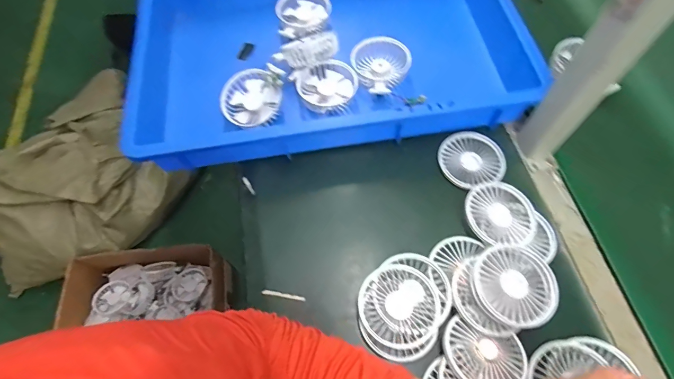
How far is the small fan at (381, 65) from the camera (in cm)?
57.1
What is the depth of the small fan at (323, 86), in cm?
55.9
